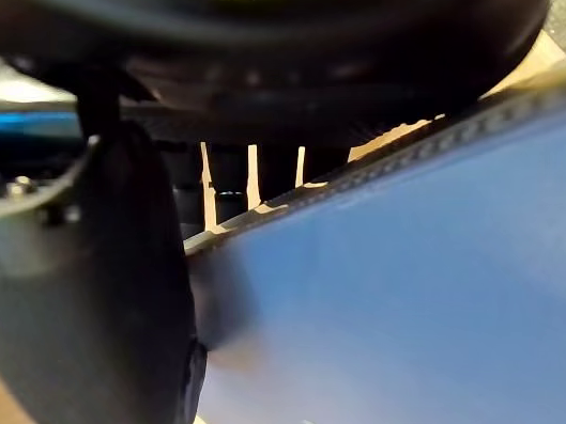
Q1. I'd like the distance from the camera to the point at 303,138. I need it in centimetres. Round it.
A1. Looks like 8 centimetres.

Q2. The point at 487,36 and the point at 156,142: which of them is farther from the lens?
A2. The point at 156,142, I'd say.

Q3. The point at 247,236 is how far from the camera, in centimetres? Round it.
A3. Depth: 6 centimetres.

